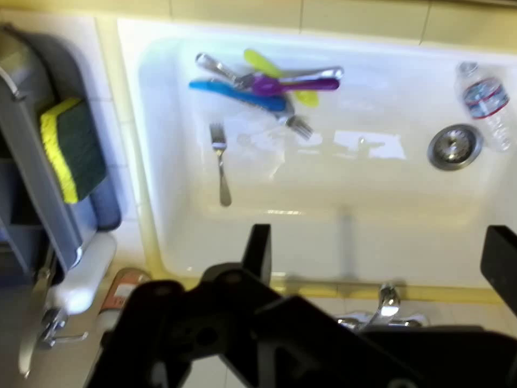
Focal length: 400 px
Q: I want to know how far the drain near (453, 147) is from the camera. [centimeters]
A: 81.1
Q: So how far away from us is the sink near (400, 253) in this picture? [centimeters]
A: 85.1
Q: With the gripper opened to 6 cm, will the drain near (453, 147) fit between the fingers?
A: no
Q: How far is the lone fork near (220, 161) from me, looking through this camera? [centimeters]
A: 79.7
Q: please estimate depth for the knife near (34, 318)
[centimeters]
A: 51.1
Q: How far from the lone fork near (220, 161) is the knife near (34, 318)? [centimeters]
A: 40.9
